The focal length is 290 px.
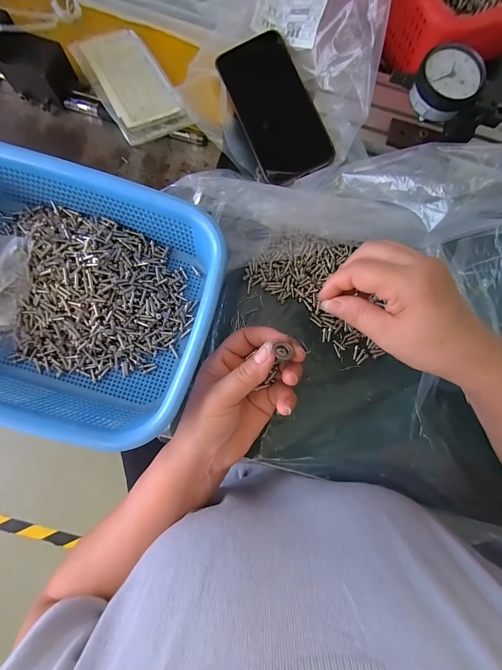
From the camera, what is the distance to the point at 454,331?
195 mm

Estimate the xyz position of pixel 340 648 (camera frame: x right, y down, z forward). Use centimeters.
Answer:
(4.4, 15.4, 14.4)

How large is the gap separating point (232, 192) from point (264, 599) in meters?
0.29

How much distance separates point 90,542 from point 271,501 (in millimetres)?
177

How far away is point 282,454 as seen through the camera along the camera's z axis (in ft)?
0.93

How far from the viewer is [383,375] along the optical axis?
1.008ft

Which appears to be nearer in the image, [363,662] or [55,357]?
[363,662]

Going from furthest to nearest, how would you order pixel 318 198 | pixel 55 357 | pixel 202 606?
pixel 55 357 > pixel 318 198 > pixel 202 606

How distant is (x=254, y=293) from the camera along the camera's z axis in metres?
0.31

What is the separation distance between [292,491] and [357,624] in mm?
110

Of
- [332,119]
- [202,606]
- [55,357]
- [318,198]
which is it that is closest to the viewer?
[202,606]

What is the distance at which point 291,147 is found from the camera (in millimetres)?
308

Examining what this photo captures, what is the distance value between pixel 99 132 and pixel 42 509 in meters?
1.18

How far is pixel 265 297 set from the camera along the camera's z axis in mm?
311

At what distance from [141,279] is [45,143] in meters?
0.18

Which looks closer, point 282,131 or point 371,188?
point 371,188

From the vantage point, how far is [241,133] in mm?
315

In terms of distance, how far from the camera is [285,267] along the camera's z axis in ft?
1.02

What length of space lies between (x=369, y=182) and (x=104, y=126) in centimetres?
28.3

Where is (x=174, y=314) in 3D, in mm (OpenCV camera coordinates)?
(-77, -21, 294)

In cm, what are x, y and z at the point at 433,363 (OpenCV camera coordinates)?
(13.2, 2.1, 21.2)

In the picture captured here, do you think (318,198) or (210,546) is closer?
(210,546)

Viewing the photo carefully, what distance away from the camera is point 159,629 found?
16.4 centimetres
